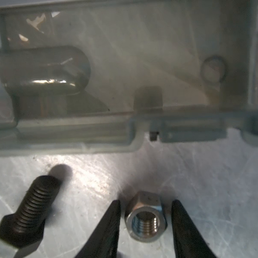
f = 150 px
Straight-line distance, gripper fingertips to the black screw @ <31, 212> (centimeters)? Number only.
6.6
